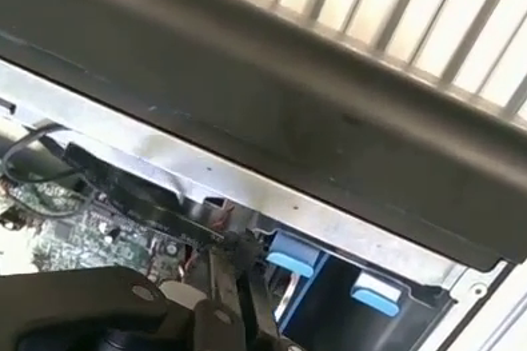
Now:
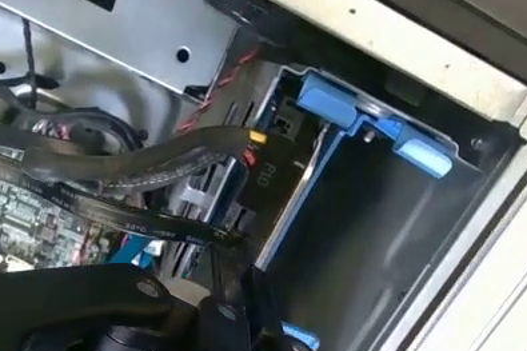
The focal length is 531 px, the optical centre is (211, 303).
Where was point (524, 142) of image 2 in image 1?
[455, 301]
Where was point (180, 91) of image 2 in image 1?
[200, 203]
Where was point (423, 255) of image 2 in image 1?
out of view
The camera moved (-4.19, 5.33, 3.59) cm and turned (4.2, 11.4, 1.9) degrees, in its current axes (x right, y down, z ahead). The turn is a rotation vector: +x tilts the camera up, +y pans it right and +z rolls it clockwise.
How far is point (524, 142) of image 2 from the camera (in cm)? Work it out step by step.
Match in image 1: (455, 301)
Lens distortion: small
Corrected for the turn = (455, 301) rotated by (-4.2, -11.4, -1.9) degrees = (337, 333)
Parallax in y = 333 - 142 = 191 px
Pixels from centre = 333 - 303 = 30 px
Depth = (focal length * move down - pixels from centre * move ahead) / parallax = (531 * 5.33 - 30 * 3.59) / 191 = (2830.23 - 107.7) / 191 = 2722.53 / 191 = 14.3 cm
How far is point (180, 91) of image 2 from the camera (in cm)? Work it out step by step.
Match in image 1: (200, 203)
Lens distortion: small
Corrected for the turn = (200, 203) rotated by (-4.2, -11.4, -1.9) degrees = (90, 243)
Parallax in y = 243 - 91 = 152 px
Pixels from centre = 243 - 303 = -60 px
Depth = (focal length * move down - pixels from centre * move ahead) / parallax = (531 * 5.33 - (-60) * 3.59) / 152 = (2830.23 - (-215.4)) / 152 = 3045.63 / 152 = 20.0 cm
